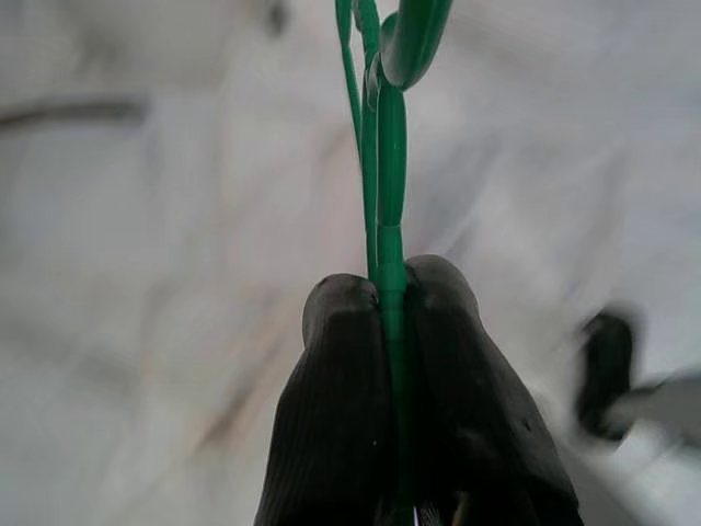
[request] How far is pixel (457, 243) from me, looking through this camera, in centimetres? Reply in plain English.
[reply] From where the picture was taken, pixel (457, 243) is about 63.8 cm away.
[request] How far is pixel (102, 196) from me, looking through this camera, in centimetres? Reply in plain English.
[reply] From where the picture was taken, pixel (102, 196) is about 81.3 cm away.
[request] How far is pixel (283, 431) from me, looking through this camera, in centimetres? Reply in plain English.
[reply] From where the picture was taken, pixel (283, 431) is about 6.1 cm away.
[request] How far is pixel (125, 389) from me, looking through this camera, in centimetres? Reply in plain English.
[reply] From where the picture was taken, pixel (125, 389) is about 67.9 cm away.
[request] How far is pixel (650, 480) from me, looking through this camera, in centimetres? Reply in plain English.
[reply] From where the picture was taken, pixel (650, 480) is about 61.5 cm away.
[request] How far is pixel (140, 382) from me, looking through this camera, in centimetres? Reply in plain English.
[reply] From where the picture was taken, pixel (140, 382) is about 67.0 cm away.
